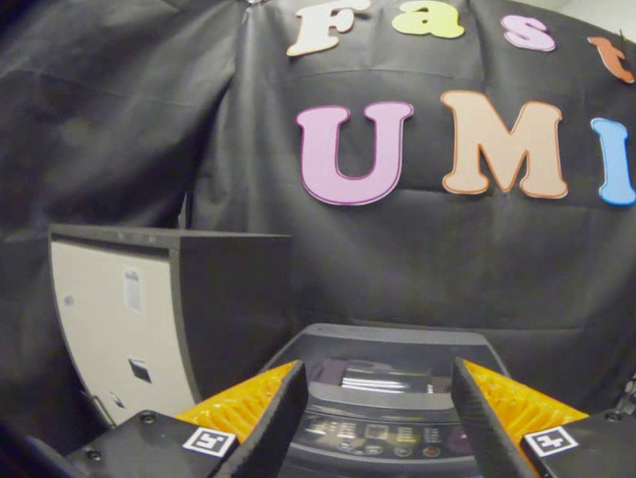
Identify the one closer to the camera: the surface at [415, 91] or the surface at [238, 162]. Answer in a sentence.
Between the surface at [415, 91] and the surface at [238, 162], the one that comes first in depth is the surface at [415, 91].
Straight-line distance, the surface at [419, 82] to the surface at [300, 73] (millimeters)? Answer in a sentence.
The surface at [419, 82] and the surface at [300, 73] sit about 340 mm from each other.
Identify the one closer to the camera: the surface at [386, 122] or the surface at [286, 74]. Answer in a sentence.
Measured from the camera, the closer of the surface at [386, 122] and the surface at [286, 74] is the surface at [386, 122].
Okay, the surface at [300, 73] versus the surface at [602, 307]: which one's closer to the camera? Answer in a sentence.
Between the surface at [300, 73] and the surface at [602, 307], the one closer to the camera is the surface at [602, 307].
